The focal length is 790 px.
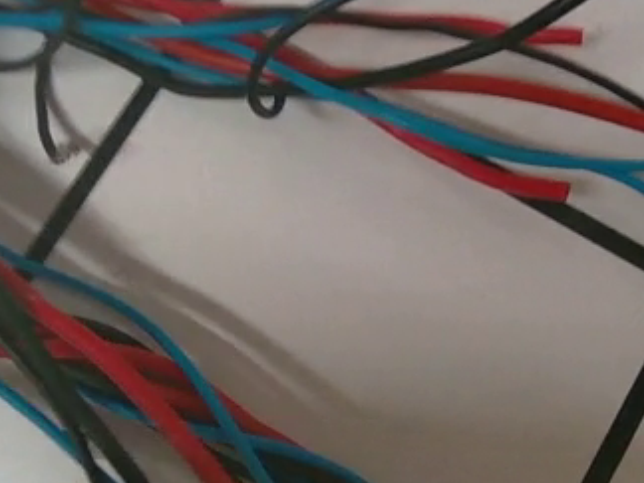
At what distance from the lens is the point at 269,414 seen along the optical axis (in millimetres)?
130

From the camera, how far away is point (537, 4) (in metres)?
0.14

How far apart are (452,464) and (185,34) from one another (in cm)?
8.6

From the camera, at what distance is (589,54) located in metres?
0.14

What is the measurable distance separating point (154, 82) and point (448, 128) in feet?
0.17

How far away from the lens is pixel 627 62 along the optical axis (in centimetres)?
13.7

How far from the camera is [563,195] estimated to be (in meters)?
0.13

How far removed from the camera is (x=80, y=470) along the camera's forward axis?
13.0 centimetres

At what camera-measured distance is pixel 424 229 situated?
13.4 centimetres

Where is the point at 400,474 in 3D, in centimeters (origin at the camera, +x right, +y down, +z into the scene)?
(1.3, 3.8, 12.7)

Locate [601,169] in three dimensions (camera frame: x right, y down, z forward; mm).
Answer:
(48, -12, 132)

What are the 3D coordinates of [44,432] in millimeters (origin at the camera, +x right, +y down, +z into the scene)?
(-45, 31, 131)

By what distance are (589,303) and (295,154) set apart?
0.185 ft

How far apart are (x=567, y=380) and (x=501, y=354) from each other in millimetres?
11

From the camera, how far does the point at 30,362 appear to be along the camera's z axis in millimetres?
121

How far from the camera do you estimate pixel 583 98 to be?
13.2 cm
